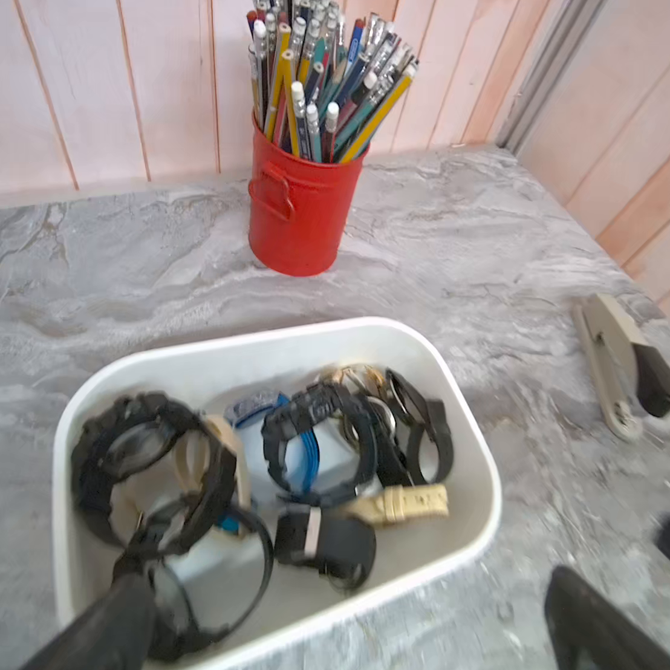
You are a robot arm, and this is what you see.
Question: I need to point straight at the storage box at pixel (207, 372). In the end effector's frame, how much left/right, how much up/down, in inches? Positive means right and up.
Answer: -3.6, -1.6

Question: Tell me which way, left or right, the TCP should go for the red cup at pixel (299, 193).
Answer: left

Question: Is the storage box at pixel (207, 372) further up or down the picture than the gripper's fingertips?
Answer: up

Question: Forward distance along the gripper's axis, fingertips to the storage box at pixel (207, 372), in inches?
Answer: 6.8

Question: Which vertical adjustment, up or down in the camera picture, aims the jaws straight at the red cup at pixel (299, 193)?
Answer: up

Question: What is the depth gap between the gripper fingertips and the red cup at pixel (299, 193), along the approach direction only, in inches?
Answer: 10.7

